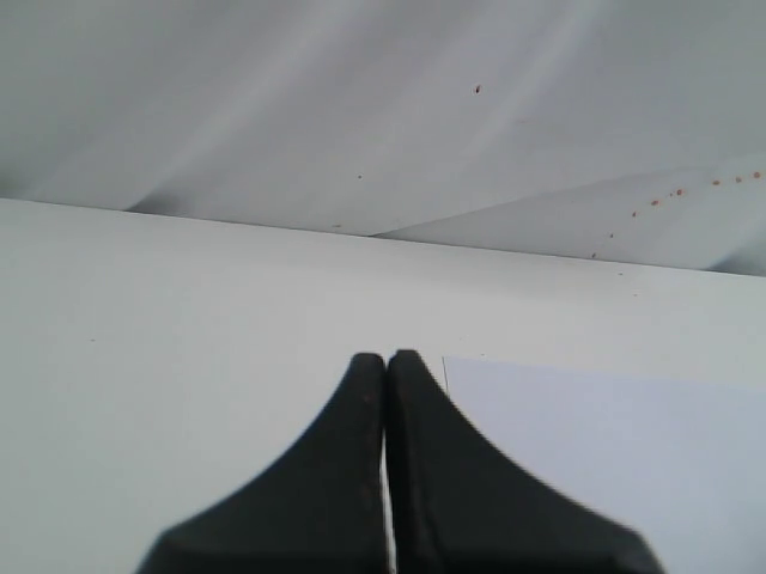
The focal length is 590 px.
Tell me the up/down offset of the paper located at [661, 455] relative to the end effector's line of sight in the wrist image.
Options: 0.21 m up | 0.21 m down
Answer:
0.21 m down
The paper: still ahead of the fingertips after they advance 0.16 m in the direction they face?
Options: Yes | No
Answer:
Yes
How much left-right adjustment before the fingers are lined up with the paper?
Options: 0.20 m right | 0.20 m left
Answer:
0.20 m right
